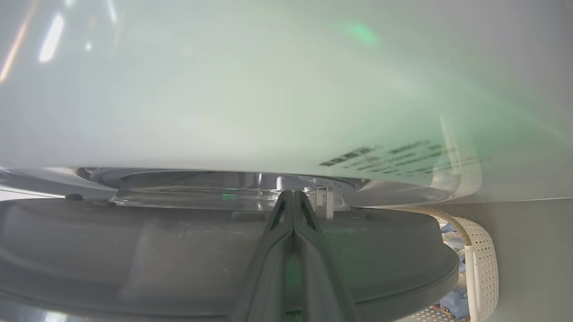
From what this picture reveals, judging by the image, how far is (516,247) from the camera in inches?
14.79

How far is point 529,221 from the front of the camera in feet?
1.196

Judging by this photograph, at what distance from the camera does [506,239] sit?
0.389 m
